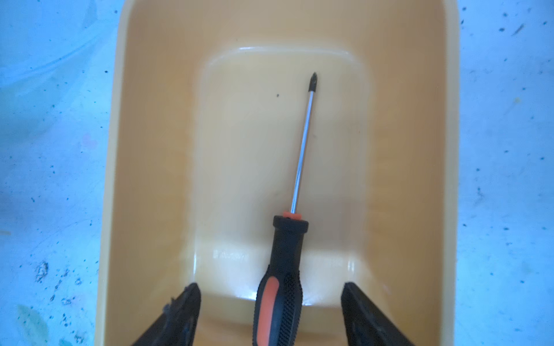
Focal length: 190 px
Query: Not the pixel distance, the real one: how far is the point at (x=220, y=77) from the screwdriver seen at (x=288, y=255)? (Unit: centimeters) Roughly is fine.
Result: 14 centimetres
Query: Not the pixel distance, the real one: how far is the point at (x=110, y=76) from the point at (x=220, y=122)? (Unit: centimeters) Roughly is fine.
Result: 12 centimetres
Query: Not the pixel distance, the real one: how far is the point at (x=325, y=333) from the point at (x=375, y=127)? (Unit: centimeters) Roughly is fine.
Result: 15 centimetres
